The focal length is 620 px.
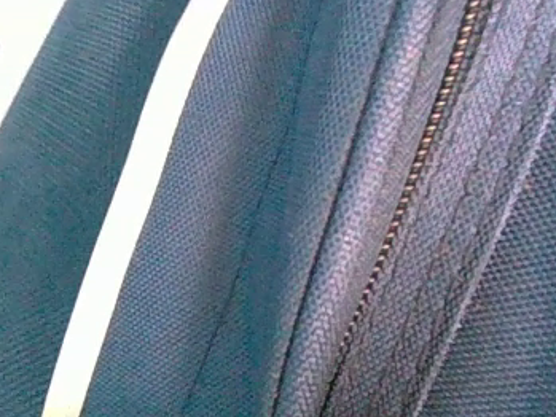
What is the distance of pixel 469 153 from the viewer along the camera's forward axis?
0.09 meters

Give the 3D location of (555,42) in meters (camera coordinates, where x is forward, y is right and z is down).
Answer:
(0.085, 0.038, -0.022)

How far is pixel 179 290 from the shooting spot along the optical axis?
0.12 m

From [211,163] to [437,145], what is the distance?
0.05 m

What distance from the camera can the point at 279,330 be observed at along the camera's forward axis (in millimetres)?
84

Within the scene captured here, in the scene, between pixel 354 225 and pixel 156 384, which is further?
pixel 156 384

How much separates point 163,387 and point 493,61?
0.08 metres

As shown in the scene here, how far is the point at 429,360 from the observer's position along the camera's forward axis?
0.286 ft

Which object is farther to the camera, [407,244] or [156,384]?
[156,384]

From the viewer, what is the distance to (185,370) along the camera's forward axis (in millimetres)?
116

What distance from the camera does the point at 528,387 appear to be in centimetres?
8.3

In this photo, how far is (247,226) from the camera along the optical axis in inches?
4.53

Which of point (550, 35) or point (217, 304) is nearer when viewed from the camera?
point (550, 35)

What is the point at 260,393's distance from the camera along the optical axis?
0.08m

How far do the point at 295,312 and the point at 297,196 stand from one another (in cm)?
1.6

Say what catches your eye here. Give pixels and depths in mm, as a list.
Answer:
- coarse-woven student bag (555, 179): 86 mm

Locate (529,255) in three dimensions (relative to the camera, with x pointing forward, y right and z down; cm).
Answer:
(8.7, 3.5, 0.7)

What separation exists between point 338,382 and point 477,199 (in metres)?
0.03
